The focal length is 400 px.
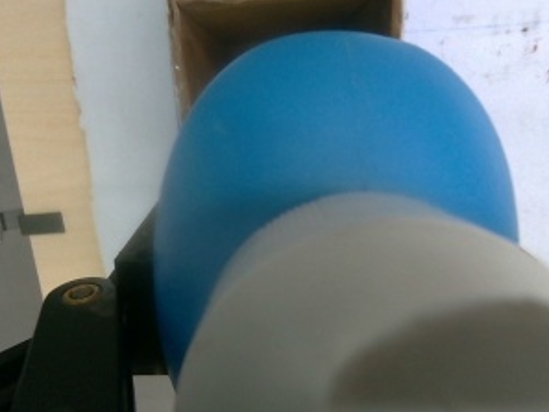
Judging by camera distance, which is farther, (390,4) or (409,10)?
(409,10)

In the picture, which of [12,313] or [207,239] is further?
[12,313]

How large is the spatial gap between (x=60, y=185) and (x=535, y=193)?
0.434 metres

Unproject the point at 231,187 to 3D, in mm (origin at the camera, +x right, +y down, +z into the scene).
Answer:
(-9, -4, 80)

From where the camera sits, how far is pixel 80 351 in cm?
7.0

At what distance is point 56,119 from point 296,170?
35.7cm

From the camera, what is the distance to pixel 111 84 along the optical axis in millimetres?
342

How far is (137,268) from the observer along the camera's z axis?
93mm

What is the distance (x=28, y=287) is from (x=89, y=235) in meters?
0.918

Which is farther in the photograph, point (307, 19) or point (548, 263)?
point (548, 263)

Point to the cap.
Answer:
[416,324]

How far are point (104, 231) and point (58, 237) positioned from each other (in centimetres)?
5.5

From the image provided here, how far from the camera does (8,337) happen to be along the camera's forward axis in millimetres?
1162

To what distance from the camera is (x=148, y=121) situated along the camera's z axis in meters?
0.349

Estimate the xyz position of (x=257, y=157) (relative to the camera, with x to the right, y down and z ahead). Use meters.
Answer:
(-0.003, -0.010, 0.080)

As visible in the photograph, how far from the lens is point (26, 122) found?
0.365 meters

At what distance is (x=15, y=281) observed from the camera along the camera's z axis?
3.665ft

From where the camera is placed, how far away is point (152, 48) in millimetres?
334
